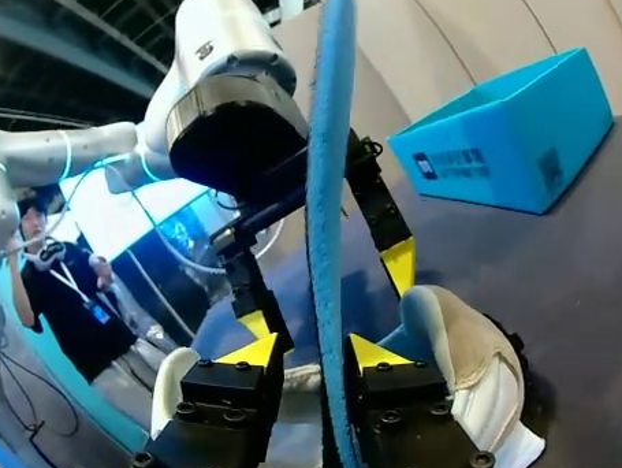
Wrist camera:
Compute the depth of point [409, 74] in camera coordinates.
Approx. 5 ft.
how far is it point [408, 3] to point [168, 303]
Approx. 9 ft.
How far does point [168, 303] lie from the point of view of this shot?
Approx. 6 ft.
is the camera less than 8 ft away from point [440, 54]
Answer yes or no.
Yes.
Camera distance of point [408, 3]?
Approx. 5 ft.
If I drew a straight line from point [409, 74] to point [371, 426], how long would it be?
Approx. 6 ft.
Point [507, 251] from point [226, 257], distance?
Approx. 1 ft.
